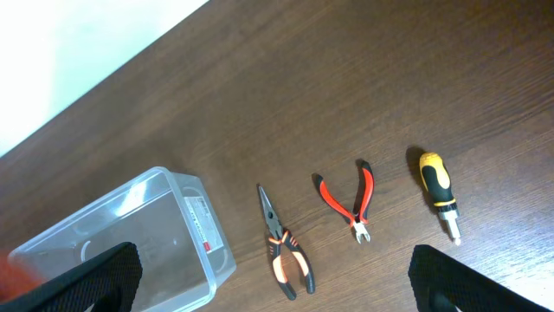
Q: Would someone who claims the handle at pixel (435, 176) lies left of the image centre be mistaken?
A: yes
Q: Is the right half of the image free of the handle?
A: no
